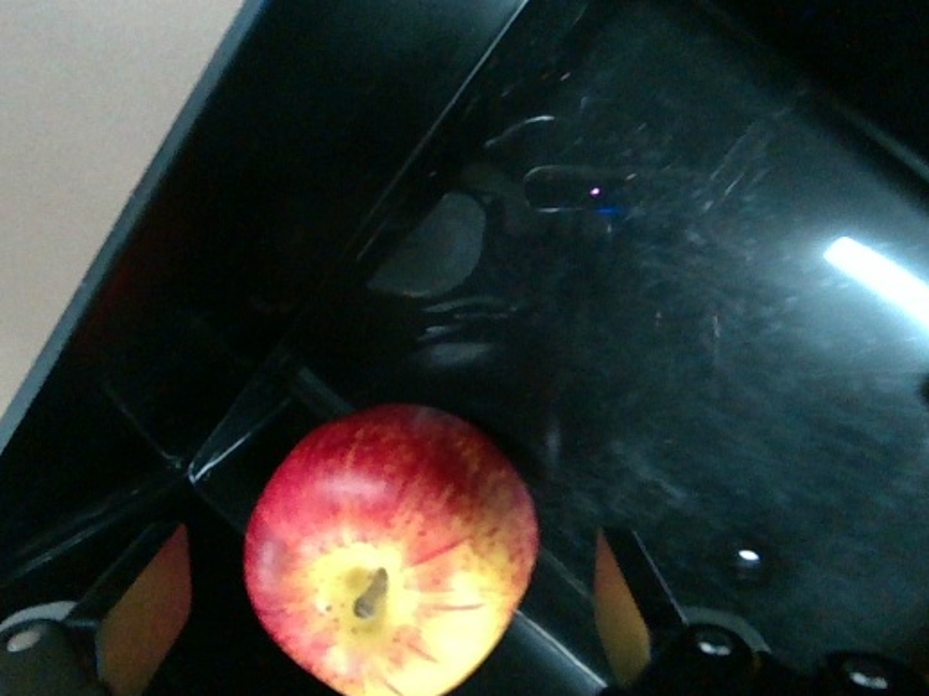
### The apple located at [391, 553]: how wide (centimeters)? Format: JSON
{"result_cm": 6.4}

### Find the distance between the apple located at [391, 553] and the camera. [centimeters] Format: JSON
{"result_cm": 15.3}

